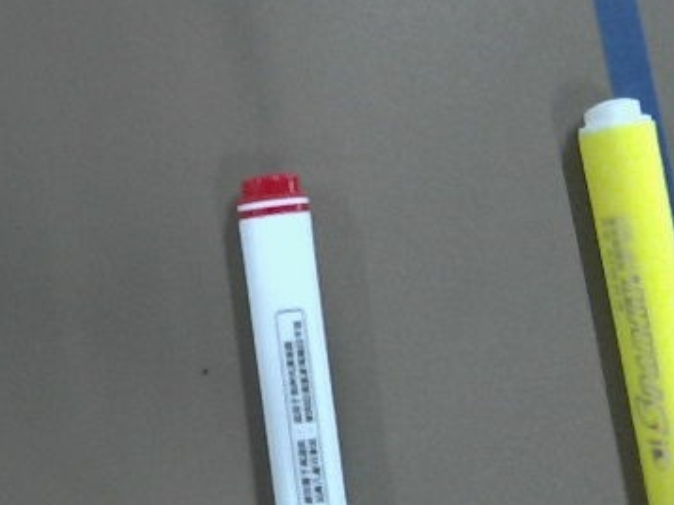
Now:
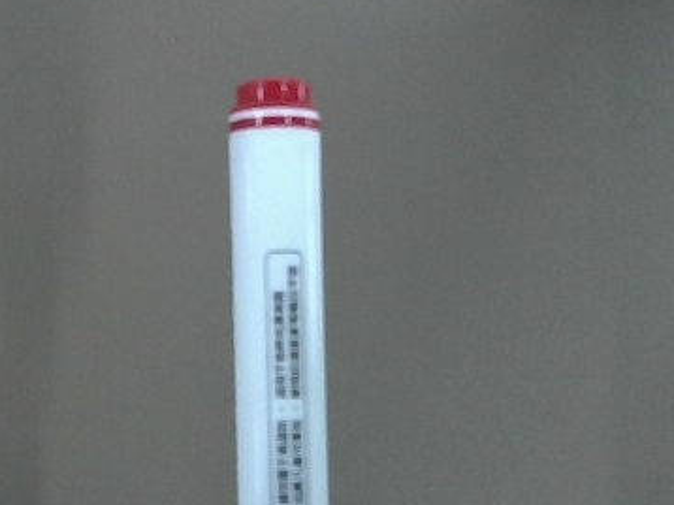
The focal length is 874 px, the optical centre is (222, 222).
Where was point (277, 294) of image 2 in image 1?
moved
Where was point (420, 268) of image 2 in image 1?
out of view
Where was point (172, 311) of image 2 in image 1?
out of view
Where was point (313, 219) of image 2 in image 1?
moved
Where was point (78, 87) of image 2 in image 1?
out of view
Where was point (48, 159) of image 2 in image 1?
out of view
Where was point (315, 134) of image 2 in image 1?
moved
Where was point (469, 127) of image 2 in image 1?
out of view
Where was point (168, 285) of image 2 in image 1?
out of view
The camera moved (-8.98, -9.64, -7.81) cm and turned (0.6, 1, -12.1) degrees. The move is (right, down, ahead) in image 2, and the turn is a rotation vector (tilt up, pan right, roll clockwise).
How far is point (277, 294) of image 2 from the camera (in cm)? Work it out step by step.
In image 1: it moved, so can't triangulate
Estimated depth ≈ 13.0 cm
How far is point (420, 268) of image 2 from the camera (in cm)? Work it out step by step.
In image 1: out of view, so can't triangulate
Estimated depth ≈ 27.9 cm
